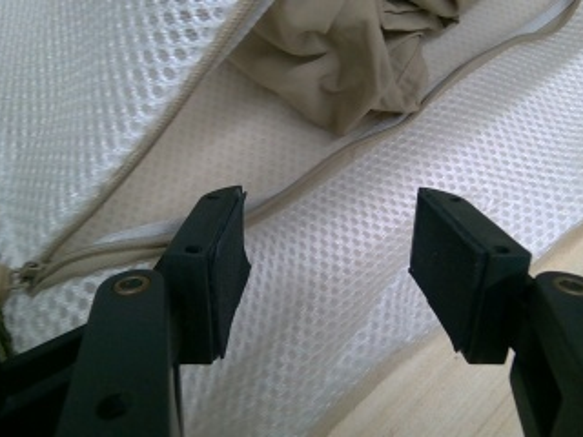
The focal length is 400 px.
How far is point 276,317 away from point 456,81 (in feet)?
0.424

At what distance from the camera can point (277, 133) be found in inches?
6.13

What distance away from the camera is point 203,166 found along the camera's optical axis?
5.90 inches

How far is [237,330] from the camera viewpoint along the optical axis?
0.130 meters

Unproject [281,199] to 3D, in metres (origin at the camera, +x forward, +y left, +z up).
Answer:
(0.147, 0.004, 0.007)

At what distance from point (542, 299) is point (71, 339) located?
0.261 ft

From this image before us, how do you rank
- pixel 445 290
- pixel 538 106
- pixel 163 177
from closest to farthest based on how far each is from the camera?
1. pixel 445 290
2. pixel 163 177
3. pixel 538 106

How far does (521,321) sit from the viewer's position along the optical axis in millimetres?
71

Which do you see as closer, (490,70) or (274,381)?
(274,381)

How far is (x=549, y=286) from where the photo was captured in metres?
0.067

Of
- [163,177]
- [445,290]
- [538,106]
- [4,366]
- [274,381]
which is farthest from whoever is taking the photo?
[538,106]

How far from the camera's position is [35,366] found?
0.063 metres

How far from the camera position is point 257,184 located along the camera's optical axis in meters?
0.148

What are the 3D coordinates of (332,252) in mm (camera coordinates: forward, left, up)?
(142, -15, -12)

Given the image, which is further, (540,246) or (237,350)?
(540,246)

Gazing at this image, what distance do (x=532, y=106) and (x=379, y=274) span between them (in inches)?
4.31

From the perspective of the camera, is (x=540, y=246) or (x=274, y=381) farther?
(x=540, y=246)

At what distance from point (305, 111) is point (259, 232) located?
4.9 centimetres

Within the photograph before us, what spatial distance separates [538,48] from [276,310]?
0.175 metres

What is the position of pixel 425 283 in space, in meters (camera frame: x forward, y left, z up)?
(0.096, -0.033, -0.016)

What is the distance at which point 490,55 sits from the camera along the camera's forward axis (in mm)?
179

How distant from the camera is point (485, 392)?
13.3cm

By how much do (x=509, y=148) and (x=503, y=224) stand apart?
36mm
